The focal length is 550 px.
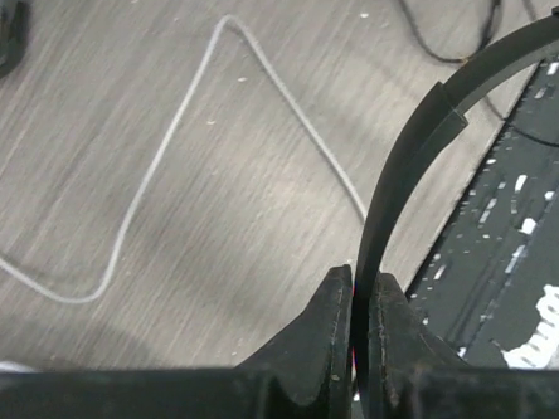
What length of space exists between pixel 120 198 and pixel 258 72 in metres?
0.118

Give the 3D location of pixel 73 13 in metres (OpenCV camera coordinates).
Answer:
(-0.121, -0.118, 0.349)

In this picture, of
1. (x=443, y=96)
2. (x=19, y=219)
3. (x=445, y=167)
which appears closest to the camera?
(x=443, y=96)

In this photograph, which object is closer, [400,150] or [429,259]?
[400,150]

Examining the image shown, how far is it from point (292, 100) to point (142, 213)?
0.395 ft

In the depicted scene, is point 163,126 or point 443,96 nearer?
point 443,96

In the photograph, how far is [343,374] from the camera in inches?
3.23

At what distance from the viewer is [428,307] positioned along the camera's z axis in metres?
0.385

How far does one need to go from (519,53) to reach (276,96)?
27.5 centimetres

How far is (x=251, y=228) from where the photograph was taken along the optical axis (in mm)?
368

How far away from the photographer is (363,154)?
374 millimetres

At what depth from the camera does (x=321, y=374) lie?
0.076 m

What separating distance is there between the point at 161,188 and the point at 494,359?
10.56 inches

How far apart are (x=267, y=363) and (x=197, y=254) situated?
11.27 inches

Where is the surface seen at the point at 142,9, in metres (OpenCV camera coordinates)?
(-0.083, -0.124, 0.353)

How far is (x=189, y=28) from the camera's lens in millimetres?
357

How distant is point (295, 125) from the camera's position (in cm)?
36.8

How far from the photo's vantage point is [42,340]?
0.357 m

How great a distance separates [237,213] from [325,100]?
96 millimetres

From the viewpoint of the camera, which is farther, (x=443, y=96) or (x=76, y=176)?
(x=76, y=176)

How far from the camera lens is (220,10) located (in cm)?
35.9

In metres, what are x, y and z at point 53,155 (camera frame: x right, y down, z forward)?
(-0.134, -0.033, 0.352)

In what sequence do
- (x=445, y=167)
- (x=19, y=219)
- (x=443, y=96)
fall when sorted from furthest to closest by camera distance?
(x=445, y=167) → (x=19, y=219) → (x=443, y=96)
